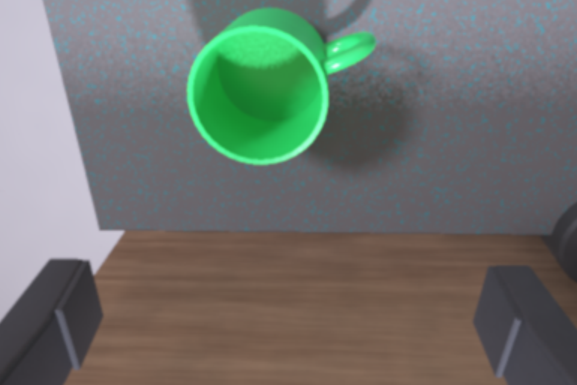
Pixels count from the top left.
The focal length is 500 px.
What's the range from the camera to the mug at (267,84)? Round it. Use a full sentence.
The camera is separated from the mug at (267,84) by 15 inches.
How far forward until the jaws are level with pixel (397,173)? Round it. Use a full sentence.
Projected onto the approach axis, the distance from the fingertips to pixel (397,173) comes to 11 inches.
sideways move needed to align with pixel (397,173)? Round it. Use a full sentence.
To be in line with pixel (397,173), the fingertips should slide 4 inches right.
Tell me whether the mug at (267,84) sits left of the fingers. Write 1 for yes and 0 for no.
1
